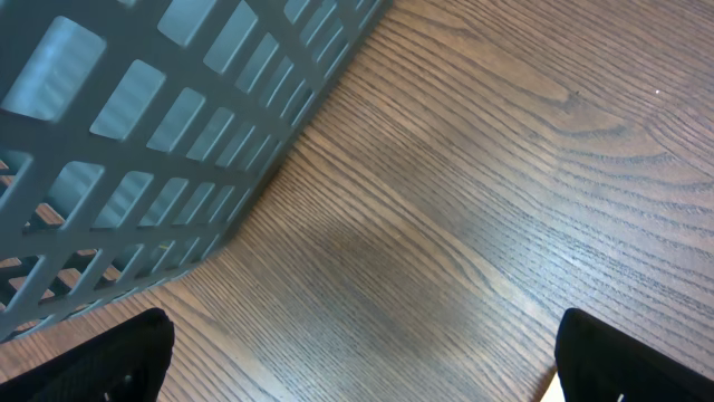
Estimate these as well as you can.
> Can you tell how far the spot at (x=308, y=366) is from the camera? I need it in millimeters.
261 millimeters
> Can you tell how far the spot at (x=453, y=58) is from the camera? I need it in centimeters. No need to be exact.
26 centimeters
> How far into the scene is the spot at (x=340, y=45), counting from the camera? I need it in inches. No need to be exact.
9 inches
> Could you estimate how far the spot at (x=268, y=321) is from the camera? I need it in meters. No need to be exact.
0.27 meters
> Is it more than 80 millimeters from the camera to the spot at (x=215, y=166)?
yes
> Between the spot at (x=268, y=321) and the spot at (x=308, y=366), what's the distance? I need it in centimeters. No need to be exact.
4 centimeters
